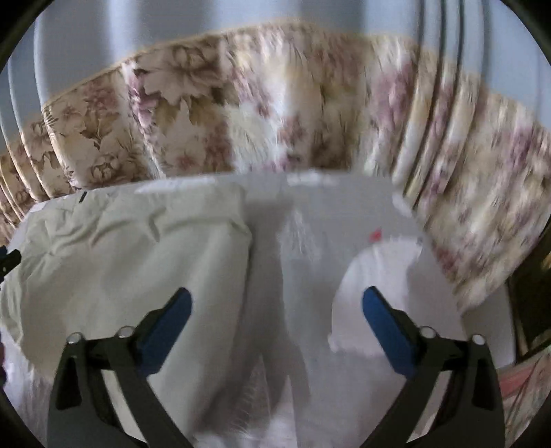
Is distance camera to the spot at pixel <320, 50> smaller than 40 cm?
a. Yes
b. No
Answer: a
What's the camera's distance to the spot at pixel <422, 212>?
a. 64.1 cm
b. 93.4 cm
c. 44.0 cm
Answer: c
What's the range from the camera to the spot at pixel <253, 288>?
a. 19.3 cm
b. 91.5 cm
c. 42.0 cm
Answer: a
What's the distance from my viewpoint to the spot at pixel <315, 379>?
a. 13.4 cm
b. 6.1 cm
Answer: a
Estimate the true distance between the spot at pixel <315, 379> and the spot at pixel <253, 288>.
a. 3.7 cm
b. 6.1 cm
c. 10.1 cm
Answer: c
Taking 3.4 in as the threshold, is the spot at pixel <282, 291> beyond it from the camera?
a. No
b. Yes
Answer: b
